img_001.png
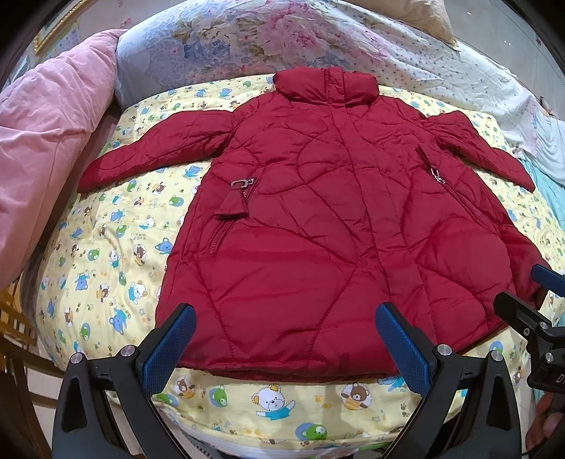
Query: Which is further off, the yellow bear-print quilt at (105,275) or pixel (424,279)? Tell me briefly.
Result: The yellow bear-print quilt at (105,275) is the more distant one.
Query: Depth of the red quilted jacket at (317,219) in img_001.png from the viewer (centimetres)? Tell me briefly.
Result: That's 27 cm.
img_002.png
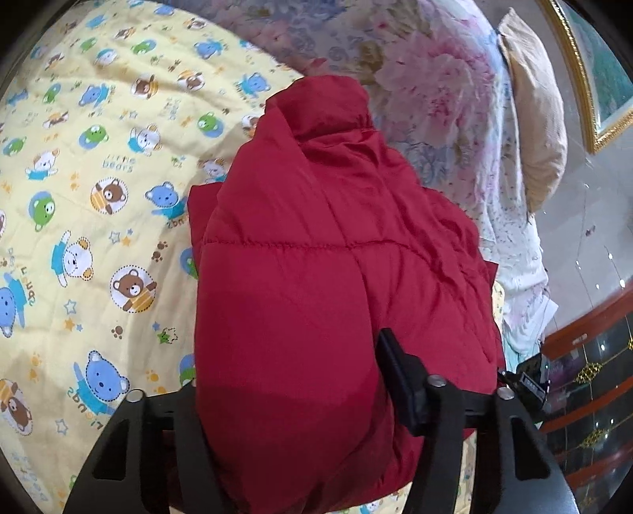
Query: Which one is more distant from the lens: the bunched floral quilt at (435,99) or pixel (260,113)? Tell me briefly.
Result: The bunched floral quilt at (435,99), it's more distant.
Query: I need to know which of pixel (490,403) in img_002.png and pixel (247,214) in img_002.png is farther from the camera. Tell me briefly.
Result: Pixel (247,214) in img_002.png is further away.
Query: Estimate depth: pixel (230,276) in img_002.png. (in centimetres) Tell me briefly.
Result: Estimated at 9 cm.
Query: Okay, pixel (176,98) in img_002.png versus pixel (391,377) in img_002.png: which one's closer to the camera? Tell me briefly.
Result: Looks like pixel (391,377) in img_002.png.
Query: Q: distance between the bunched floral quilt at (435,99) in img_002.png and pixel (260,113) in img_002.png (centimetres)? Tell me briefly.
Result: Roughly 27 cm.
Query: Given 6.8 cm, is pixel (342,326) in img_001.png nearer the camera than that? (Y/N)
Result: N
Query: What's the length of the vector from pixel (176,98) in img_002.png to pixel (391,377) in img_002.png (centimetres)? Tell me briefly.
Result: About 28 cm.
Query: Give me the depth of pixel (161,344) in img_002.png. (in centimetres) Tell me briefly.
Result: That's 12 cm.
